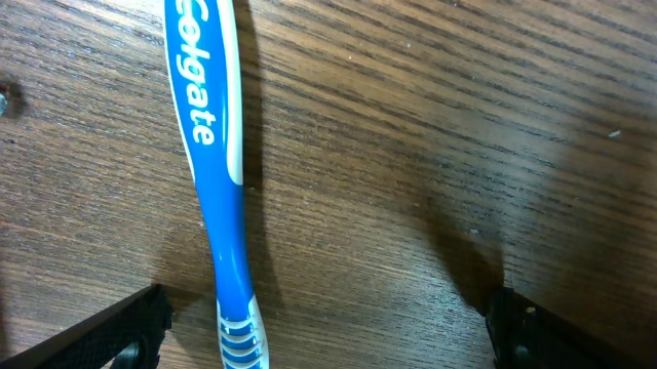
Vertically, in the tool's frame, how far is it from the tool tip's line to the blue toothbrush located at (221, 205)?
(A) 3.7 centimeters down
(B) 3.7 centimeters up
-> (B) 3.7 centimeters up
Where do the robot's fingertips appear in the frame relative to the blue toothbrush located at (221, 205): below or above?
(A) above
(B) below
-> (B) below
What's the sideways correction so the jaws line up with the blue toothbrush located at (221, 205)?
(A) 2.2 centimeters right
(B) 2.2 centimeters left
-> (B) 2.2 centimeters left
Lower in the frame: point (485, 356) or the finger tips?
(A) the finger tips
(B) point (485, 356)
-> (B) point (485, 356)
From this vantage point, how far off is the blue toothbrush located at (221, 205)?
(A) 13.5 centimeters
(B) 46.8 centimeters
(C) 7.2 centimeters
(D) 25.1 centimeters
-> (C) 7.2 centimeters
